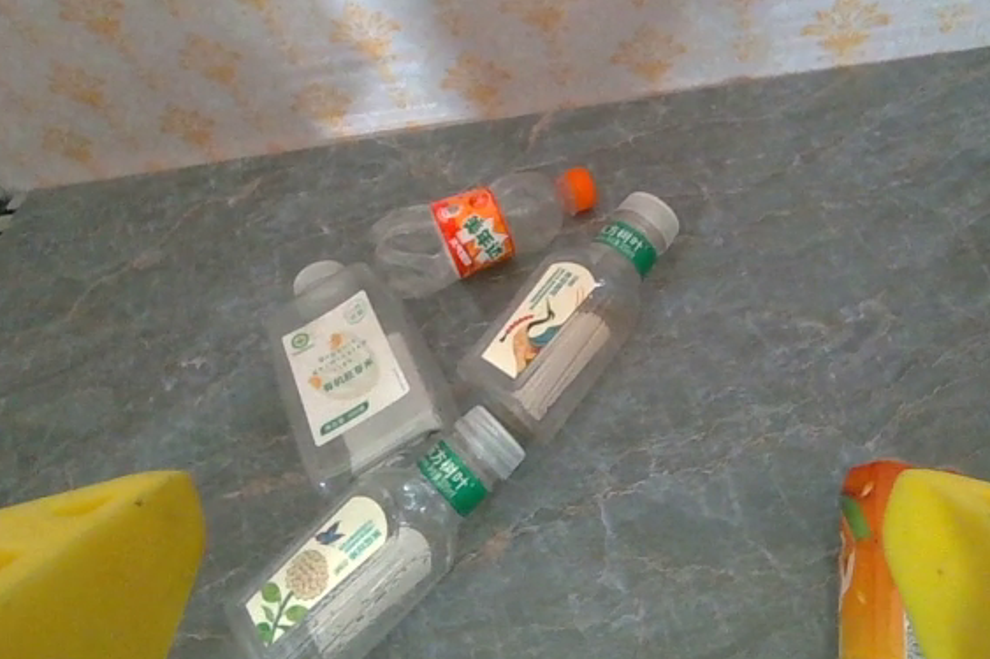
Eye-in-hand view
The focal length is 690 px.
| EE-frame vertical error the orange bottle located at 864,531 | Down: 163 mm. |
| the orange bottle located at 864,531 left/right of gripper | Right. |
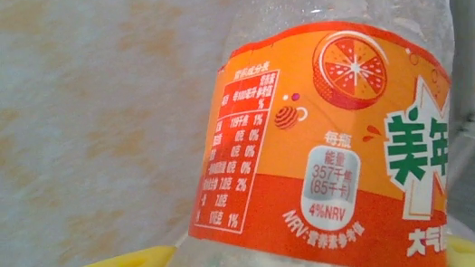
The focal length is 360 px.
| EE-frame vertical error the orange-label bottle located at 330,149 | Up: 38 mm. |
